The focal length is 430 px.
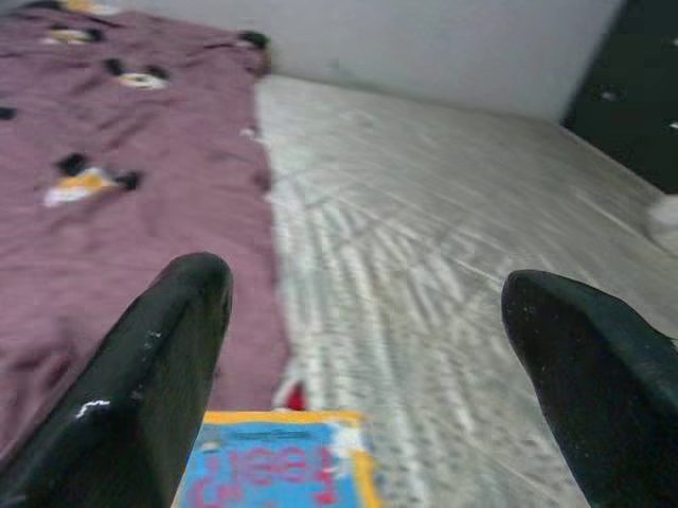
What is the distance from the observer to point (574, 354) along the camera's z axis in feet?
0.244

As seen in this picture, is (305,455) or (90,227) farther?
(90,227)

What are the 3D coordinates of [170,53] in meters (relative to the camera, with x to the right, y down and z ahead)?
(-0.429, -0.497, 1.074)

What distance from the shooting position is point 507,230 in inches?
31.38

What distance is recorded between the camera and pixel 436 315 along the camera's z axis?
553mm

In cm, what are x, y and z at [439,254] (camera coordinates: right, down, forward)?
(15.2, 0.4, 67.4)

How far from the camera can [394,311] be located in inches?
21.36

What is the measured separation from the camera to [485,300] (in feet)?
1.981

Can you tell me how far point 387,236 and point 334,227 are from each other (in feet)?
0.281

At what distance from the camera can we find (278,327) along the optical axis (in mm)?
439

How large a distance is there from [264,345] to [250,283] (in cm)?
8.3

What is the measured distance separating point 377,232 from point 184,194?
296mm

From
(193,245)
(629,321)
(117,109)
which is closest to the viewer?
(629,321)

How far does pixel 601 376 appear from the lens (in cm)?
6.8

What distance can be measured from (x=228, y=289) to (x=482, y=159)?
3.584 ft

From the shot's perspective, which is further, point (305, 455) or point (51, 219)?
point (51, 219)

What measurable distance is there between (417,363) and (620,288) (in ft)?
1.497

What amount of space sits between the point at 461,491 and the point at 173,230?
1.395 feet

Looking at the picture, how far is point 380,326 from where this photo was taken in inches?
20.28

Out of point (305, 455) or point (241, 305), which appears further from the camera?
point (241, 305)

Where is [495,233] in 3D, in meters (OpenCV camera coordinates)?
(0.278, -0.034, 0.778)

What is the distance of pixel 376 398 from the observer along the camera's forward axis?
430 millimetres

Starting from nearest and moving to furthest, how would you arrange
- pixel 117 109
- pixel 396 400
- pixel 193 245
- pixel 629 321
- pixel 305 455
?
pixel 629 321 < pixel 305 455 < pixel 396 400 < pixel 193 245 < pixel 117 109
